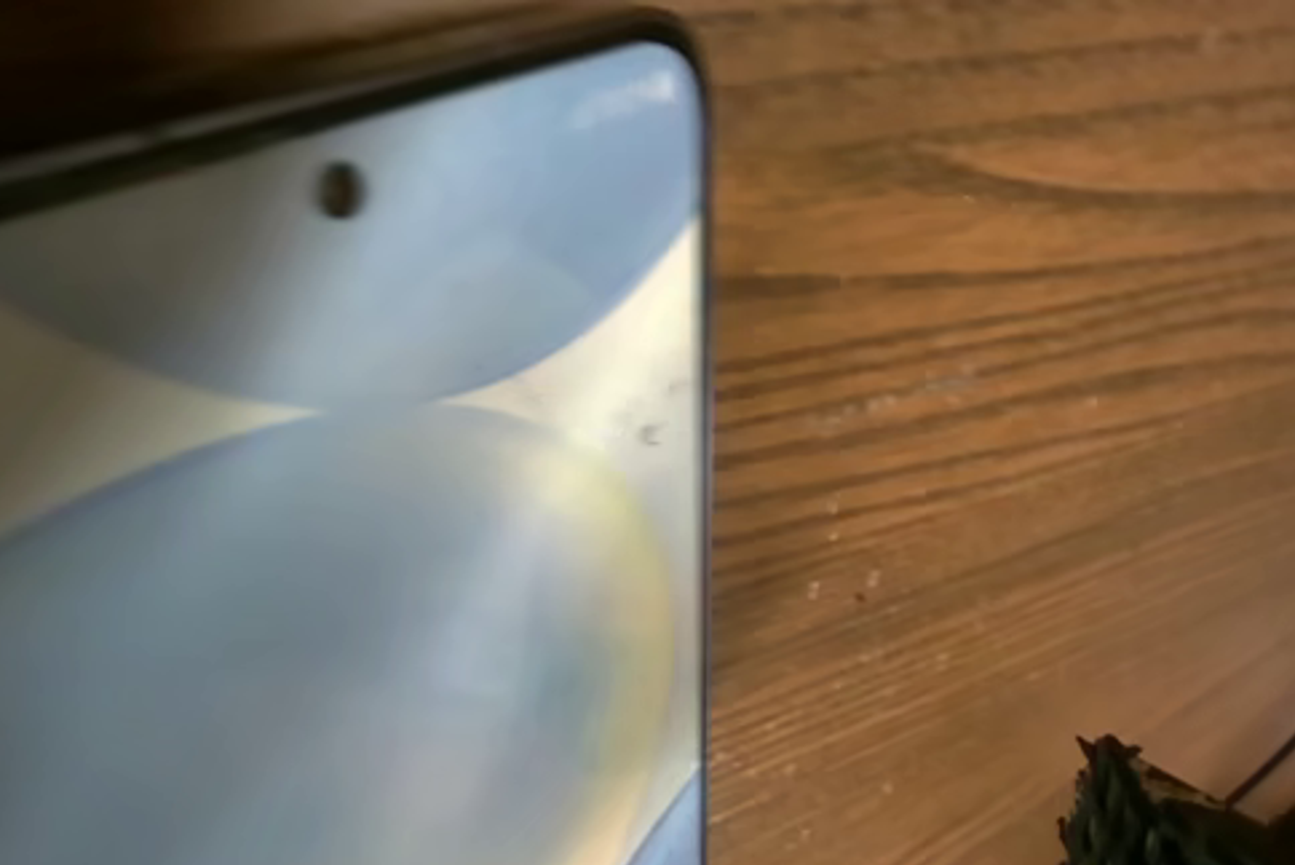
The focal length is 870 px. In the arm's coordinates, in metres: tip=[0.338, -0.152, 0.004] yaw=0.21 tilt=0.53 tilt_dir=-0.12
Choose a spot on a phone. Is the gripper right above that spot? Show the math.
Phone: at (260, 357)
Where the gripper would land: (588, 673)
Offset right in the image ≈ -0.026 m
Offset up in the image ≈ 0.050 m
Image right, in the arm's axes = (cos(yaw), sin(yaw)) = (cos(0.21), sin(0.21)) = (0.978, 0.208)
Image up, in the arm's axes = (-sin(yaw), cos(yaw)) = (-0.208, 0.978)
Move = offset right × image right + offset up × image up = -0.026 × (0.978, 0.208) + 0.050 × (-0.208, 0.978) = (-0.036, 0.043) m
Goal = tip + move = (0.338, -0.152) + (-0.036, 0.043) = (0.302, -0.109) m
Length of the move = √((-0.036)² + 0.043²) = 0.056 m
Lined up (within 0.02 m)? 0.056 ≥ 0.02, so no
